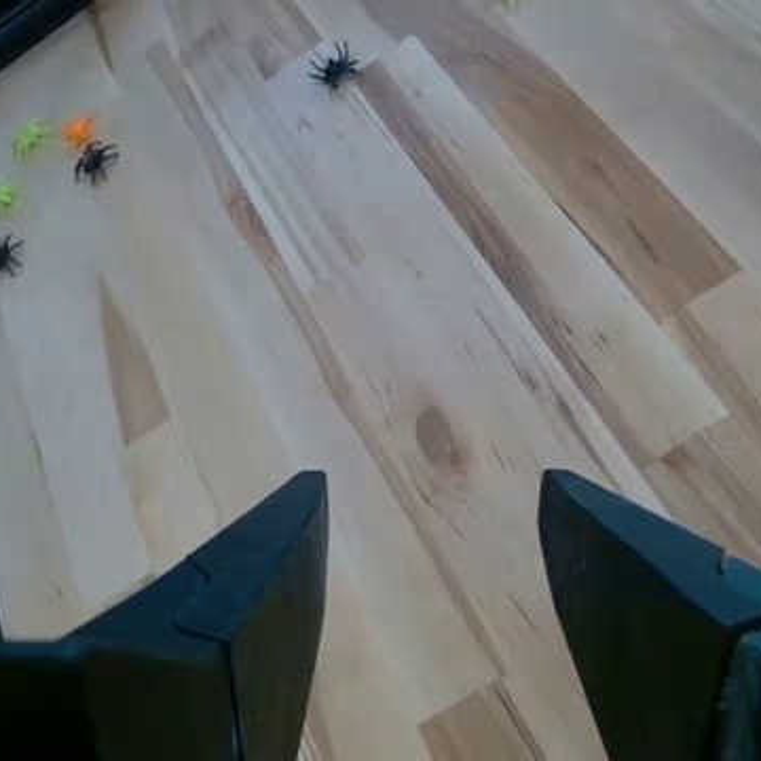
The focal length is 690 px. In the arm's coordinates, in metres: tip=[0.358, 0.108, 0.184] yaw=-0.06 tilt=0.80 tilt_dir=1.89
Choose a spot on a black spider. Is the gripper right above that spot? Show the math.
Black spider: at (330, 72)
Where the gripper would land: (577, 588)
Offset right in the image ≈ -0.113 m
Offset up in the image ≈ 0.303 m
Image right, in the arm's axes = (cos(yaw), sin(yaw)) = (cos(-0.06), sin(-0.06)) = (0.998, -0.060)
Image up, in the arm's axes = (-sin(yaw), cos(yaw)) = (0.060, 0.998)
Move = offset right × image right + offset up × image up = -0.113 × (0.998, -0.060) + 0.303 × (0.060, 0.998) = (-0.095, 0.309) m
Target = tip + move = (0.358, 0.108) + (-0.095, 0.309) = (0.263, 0.417) m
Distance to move = √((-0.095)² + 0.309²) = 0.323 m
Lined up (within 0.02 m)? 0.323 ≥ 0.02, so no
